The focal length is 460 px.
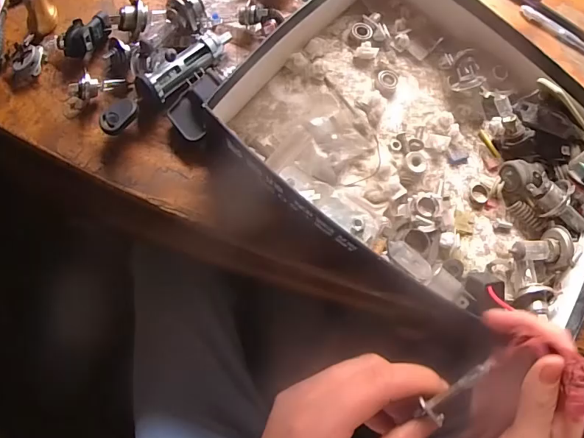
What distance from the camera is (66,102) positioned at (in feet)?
1.143

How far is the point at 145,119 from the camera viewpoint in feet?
1.147

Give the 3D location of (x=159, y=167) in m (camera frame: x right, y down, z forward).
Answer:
(-0.106, -0.038, 0.343)

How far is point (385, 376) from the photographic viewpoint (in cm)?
20.7

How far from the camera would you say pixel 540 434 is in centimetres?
19.3

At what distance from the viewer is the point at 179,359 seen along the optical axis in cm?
52.0

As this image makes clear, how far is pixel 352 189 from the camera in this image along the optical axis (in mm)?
348

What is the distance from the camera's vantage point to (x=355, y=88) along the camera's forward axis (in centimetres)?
37.6

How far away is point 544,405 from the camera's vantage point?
0.636 feet

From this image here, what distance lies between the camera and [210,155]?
35.0 centimetres
